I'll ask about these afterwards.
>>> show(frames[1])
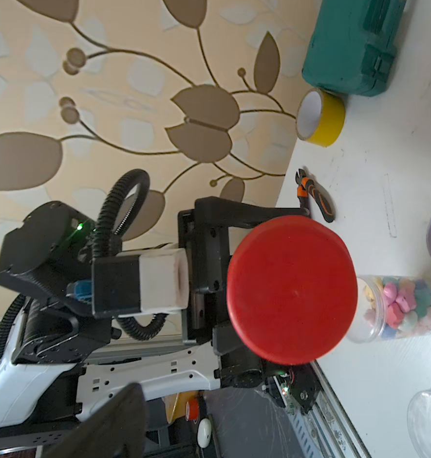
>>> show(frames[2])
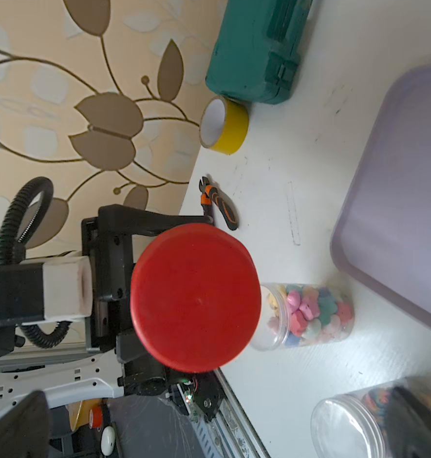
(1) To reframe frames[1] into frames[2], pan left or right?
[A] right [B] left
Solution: A
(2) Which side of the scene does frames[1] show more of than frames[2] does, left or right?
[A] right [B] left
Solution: B
